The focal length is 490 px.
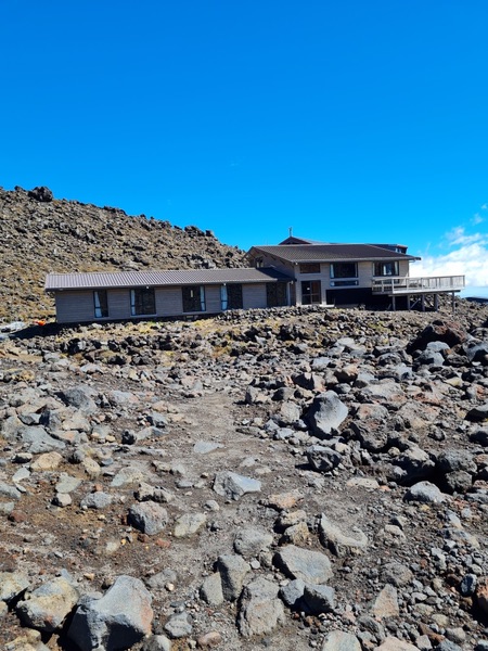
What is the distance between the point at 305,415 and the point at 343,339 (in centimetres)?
1355

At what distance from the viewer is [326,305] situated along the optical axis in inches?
1599

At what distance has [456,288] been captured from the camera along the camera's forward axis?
43.2 meters

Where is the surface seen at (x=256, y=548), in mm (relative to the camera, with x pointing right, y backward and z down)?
(175, -6805, 3125)

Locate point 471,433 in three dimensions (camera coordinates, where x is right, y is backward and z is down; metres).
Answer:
(5.05, -10.78, 2.40)

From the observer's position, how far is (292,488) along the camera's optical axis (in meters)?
8.73

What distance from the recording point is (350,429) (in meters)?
11.0

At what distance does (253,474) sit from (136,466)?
224 cm

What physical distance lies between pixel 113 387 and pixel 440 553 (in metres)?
11.8

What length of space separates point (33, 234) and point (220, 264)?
26.9 m

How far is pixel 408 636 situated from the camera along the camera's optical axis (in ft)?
18.1

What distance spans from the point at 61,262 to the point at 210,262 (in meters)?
20.7

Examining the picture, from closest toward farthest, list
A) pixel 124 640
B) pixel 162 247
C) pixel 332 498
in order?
pixel 124 640, pixel 332 498, pixel 162 247

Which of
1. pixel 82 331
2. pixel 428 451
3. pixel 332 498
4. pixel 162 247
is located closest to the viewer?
pixel 332 498

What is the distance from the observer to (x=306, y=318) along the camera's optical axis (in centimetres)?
3169

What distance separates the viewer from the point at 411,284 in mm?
42562

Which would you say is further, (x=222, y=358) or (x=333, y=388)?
(x=222, y=358)

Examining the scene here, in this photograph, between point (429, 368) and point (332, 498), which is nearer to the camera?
point (332, 498)

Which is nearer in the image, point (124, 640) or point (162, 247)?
point (124, 640)

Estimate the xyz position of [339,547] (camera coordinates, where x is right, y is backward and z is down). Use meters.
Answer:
(1.35, -6.82, 3.12)

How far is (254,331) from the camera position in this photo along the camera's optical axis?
26.5m

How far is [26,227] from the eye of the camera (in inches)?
2781

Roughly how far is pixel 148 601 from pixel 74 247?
2657 inches
